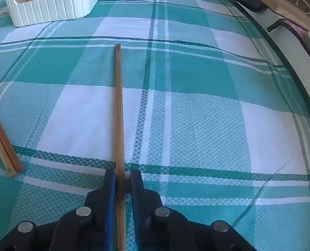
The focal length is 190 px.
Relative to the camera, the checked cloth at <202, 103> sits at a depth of 178 mm.
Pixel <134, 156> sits 139 mm from the camera.
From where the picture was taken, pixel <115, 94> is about 171 mm away.
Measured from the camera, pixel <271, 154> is 154 mm away.
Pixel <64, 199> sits 112 mm from the camera.
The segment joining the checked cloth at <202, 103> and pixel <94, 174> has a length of 117 mm.
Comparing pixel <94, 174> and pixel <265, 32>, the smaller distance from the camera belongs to pixel <94, 174>.
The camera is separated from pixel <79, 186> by 119 mm.
